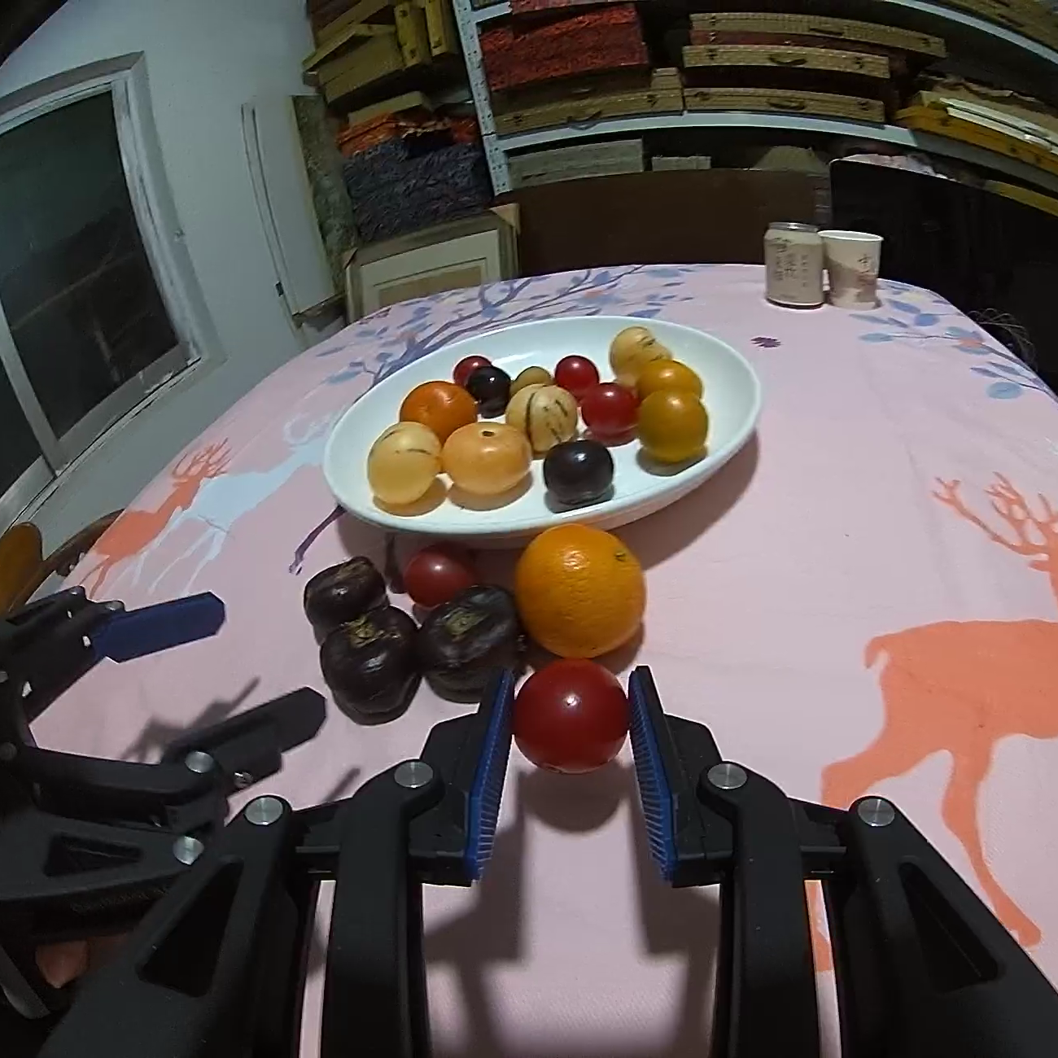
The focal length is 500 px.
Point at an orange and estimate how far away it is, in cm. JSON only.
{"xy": [579, 585], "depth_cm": 16.0}
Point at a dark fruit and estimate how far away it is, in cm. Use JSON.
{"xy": [340, 592], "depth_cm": 19.6}
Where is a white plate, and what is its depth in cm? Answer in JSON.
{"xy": [539, 343], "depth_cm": 37.0}
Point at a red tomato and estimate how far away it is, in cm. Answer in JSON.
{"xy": [570, 710], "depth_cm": 11.5}
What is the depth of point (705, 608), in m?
0.19
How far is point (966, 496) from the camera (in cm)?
20.6
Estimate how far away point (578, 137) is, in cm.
103.1
